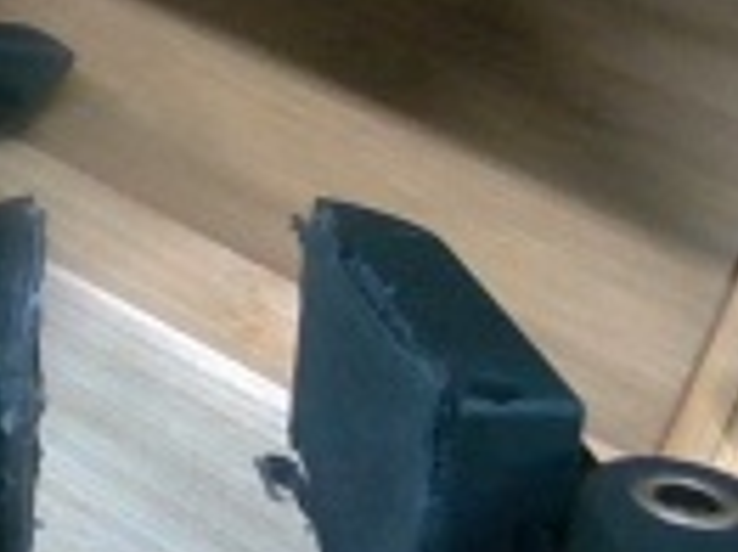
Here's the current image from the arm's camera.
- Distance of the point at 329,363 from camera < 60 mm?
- no
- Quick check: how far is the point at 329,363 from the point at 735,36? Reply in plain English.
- 271 mm or so.
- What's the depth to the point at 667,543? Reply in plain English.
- Roughly 75 mm.
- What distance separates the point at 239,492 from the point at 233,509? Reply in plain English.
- ~4 mm
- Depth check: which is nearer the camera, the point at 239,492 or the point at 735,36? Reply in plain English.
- That would be the point at 239,492.
